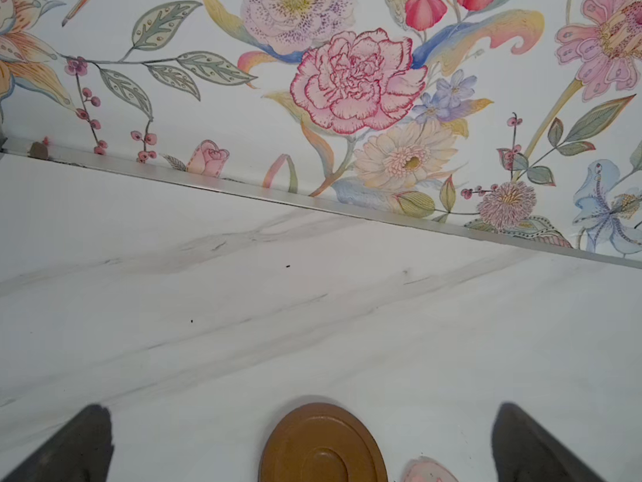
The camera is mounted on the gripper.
Q: Estimate the straight-line distance from the gripper tips to the brown disc at 321,481.
A: Roughly 283mm.
